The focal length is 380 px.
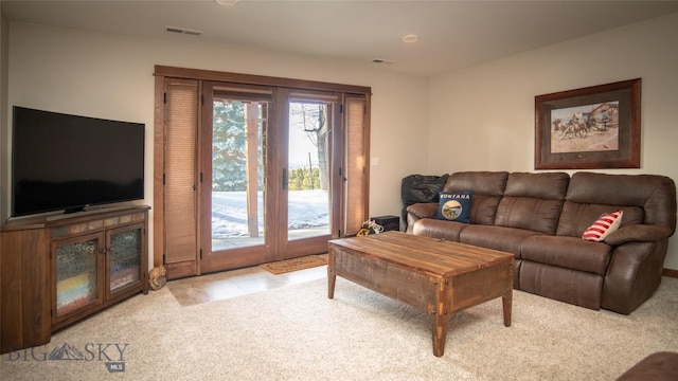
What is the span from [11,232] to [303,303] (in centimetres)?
201

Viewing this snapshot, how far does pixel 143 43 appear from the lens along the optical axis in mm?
3686

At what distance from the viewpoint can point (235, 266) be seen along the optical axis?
4227 millimetres

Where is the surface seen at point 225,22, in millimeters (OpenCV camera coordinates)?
(-1045, -1541, 3447)

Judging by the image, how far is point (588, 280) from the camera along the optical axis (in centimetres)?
296

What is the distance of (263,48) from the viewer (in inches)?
167

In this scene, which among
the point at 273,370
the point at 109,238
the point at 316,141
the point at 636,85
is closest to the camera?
the point at 273,370

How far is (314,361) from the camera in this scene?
2.17 m

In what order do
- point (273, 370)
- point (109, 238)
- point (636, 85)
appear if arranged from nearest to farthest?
point (273, 370) < point (109, 238) < point (636, 85)

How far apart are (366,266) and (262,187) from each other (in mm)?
2040

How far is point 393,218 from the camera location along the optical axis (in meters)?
5.20

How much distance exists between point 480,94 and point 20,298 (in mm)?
5207

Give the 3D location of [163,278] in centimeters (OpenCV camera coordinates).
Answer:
(-169, 85, 363)

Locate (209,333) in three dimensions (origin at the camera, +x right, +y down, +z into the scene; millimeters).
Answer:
(-879, 973, 2545)

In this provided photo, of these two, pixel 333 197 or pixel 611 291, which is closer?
pixel 611 291

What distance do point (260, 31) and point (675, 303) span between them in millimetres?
4329

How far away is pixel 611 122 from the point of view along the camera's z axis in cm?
388

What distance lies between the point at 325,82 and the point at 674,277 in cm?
419

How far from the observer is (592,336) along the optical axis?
2.49 meters

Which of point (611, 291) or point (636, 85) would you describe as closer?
point (611, 291)

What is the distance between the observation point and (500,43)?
4.19m

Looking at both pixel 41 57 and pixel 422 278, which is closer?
pixel 422 278

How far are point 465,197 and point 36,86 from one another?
4366 mm
